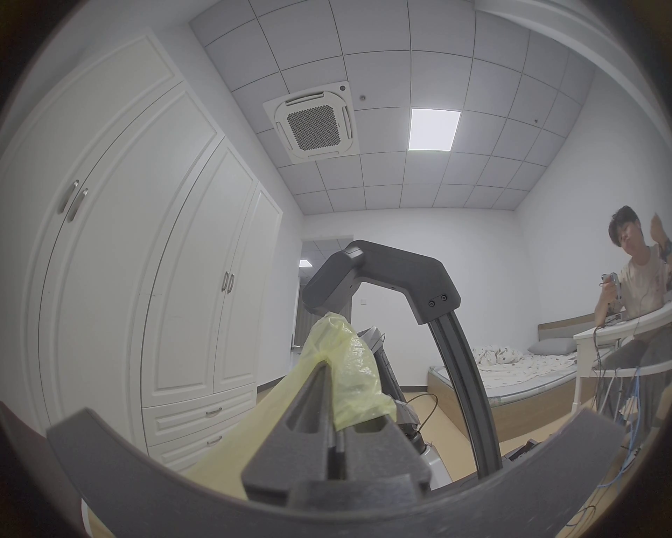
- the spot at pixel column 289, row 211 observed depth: 287 centimetres
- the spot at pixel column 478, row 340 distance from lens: 205 centimetres
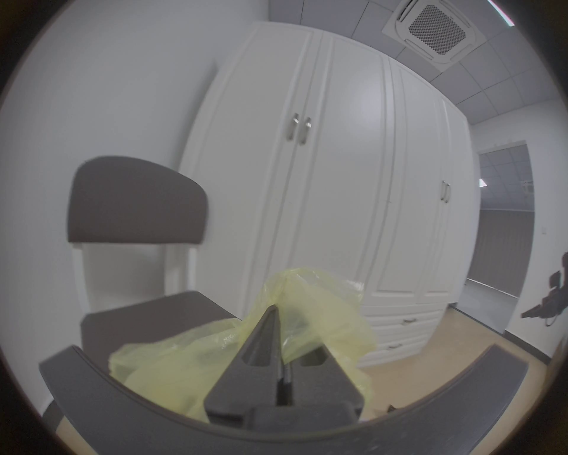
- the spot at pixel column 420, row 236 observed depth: 56 centimetres
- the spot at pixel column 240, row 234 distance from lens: 51 centimetres
